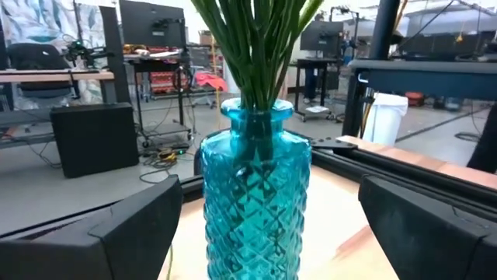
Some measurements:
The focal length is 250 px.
gripper tip distance to the blue vase seen at 256,203 (meters)	0.013
